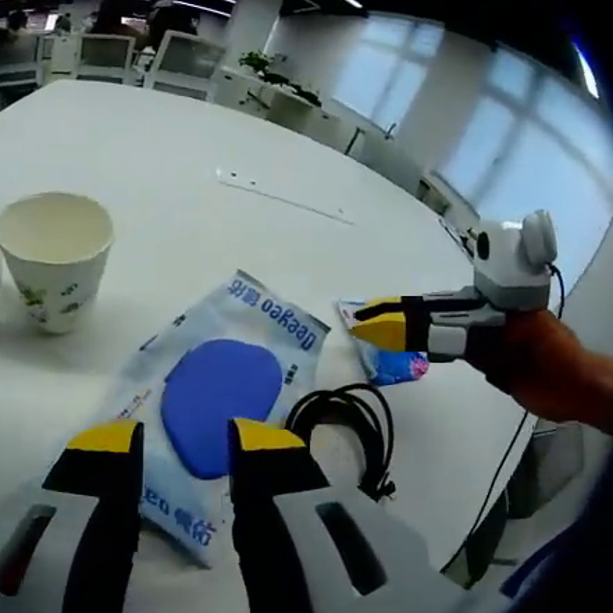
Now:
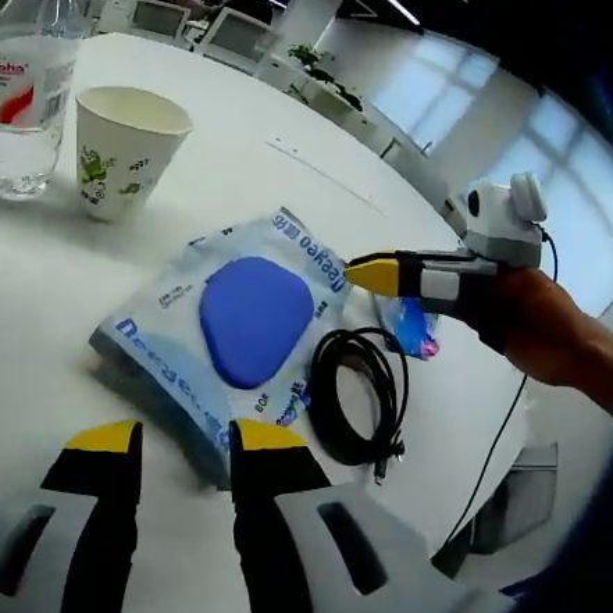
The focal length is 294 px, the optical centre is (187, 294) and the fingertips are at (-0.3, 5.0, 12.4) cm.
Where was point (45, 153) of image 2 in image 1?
out of view
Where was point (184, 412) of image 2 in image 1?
[152, 522]
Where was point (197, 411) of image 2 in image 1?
[166, 517]
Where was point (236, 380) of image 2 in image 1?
[204, 471]
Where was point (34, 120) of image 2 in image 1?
out of view
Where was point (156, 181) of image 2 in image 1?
[95, 291]
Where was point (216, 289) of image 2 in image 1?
[176, 387]
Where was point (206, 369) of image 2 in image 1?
[172, 467]
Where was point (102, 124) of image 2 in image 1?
[20, 263]
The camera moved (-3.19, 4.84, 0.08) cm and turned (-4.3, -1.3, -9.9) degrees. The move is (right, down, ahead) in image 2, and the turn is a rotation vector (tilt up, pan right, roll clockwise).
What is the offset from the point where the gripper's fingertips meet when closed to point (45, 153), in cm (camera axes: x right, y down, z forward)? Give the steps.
Same point in image 1: out of view, so can't triangulate
Depth: about 16.1 cm
Right of the camera: about -9.3 cm
Down from the camera: about -9.2 cm
From the fingertips = (right, down, depth) - fingertips = (-9.3, -9.2, 16.1) - (-0.3, 5.0, 12.4) = (-9.0, -14.2, 3.7) cm
Between the fingers? no
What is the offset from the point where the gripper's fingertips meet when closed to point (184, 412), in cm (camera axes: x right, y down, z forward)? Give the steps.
Same point in image 1: (152, 522)
Lens distortion: too large to triangulate
Depth: about 13.6 cm
Right of the camera: about -0.1 cm
Down from the camera: about 5.8 cm
From the fingertips = (right, down, depth) - fingertips = (-0.1, 5.8, 13.6) - (-0.3, 5.0, 12.4) = (0.2, 0.8, 1.2) cm
Between the fingers? maybe
